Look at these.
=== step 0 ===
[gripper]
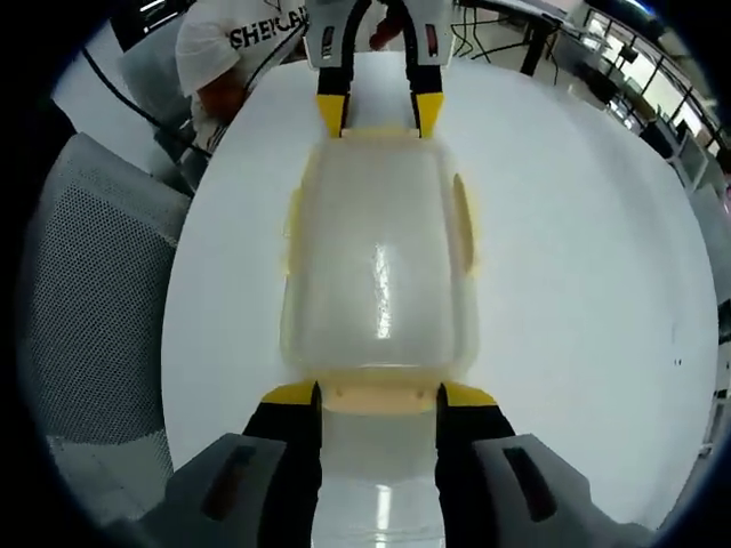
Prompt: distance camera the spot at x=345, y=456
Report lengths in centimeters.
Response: about 11.4 centimetres

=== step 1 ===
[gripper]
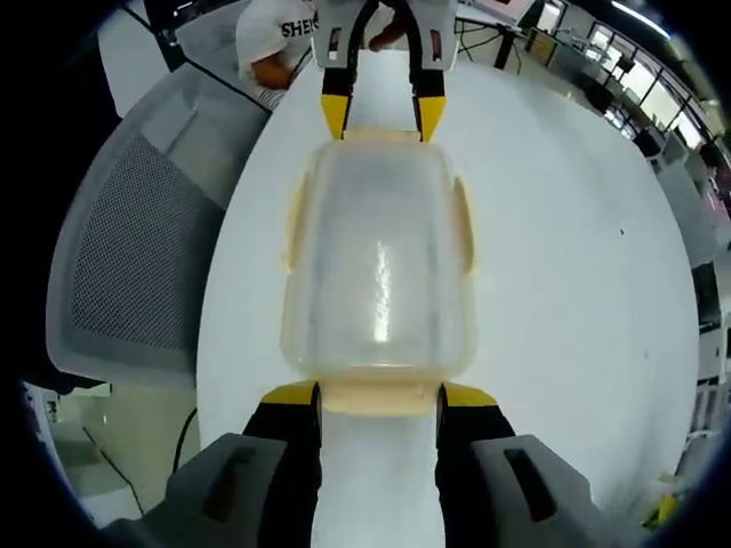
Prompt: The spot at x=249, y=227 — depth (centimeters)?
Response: about 23.4 centimetres

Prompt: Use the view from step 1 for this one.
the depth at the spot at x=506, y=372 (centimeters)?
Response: about 18.9 centimetres

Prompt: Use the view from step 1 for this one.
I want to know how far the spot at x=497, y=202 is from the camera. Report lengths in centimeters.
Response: about 24.5 centimetres

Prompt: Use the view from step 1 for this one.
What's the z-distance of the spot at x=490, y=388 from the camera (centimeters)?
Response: about 18.5 centimetres

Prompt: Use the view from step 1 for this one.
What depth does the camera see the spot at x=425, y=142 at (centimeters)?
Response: about 17.1 centimetres

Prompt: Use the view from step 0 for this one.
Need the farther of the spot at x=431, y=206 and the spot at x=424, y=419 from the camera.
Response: the spot at x=431, y=206

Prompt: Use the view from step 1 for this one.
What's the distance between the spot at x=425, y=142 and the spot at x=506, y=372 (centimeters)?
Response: about 21.4 centimetres

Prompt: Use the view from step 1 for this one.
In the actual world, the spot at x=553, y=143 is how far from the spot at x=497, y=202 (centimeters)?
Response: about 24.4 centimetres

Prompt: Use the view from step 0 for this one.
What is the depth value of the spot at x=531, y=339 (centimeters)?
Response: about 13.0 centimetres

